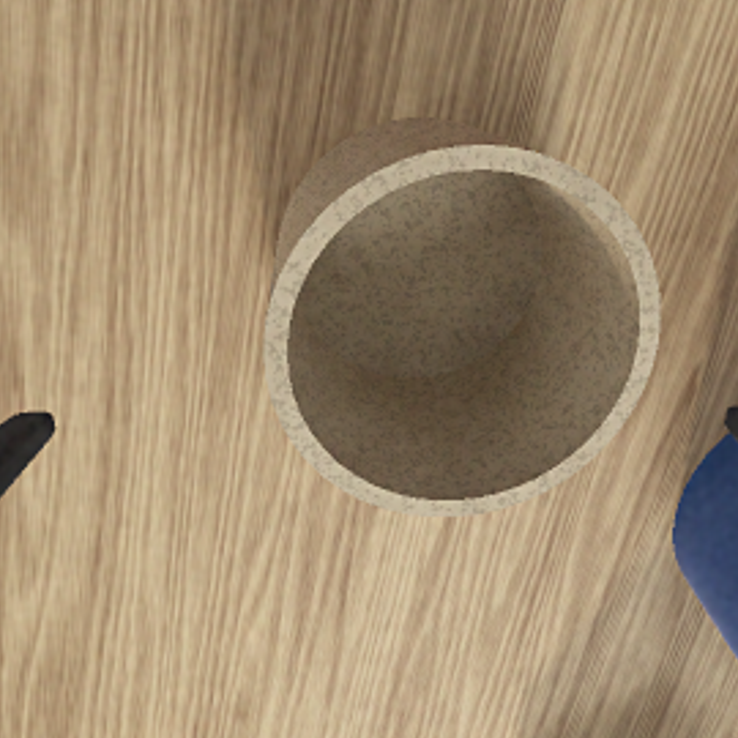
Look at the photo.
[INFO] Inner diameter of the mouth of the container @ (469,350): 6.6 cm
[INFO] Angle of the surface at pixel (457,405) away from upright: 2 degrees
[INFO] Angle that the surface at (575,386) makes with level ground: 89 degrees
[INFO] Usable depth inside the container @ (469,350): 5.2 cm
